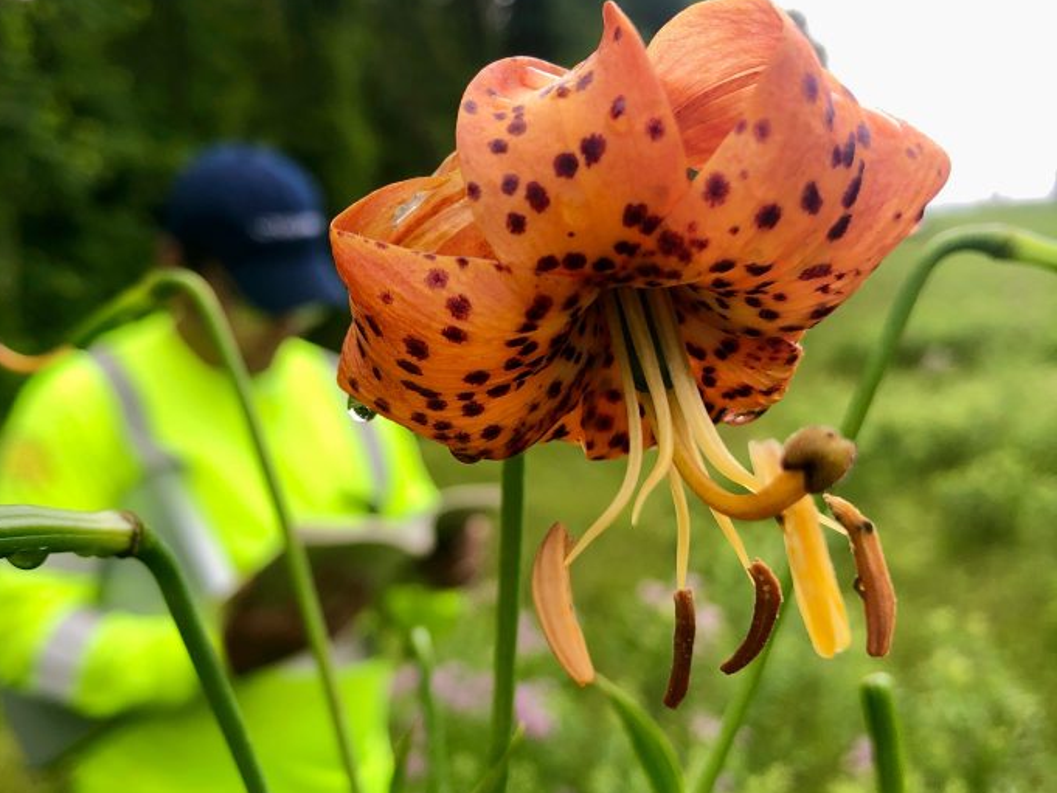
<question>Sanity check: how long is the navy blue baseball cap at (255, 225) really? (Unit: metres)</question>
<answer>End to end, the navy blue baseball cap at (255, 225) spans about 0.32 metres.</answer>
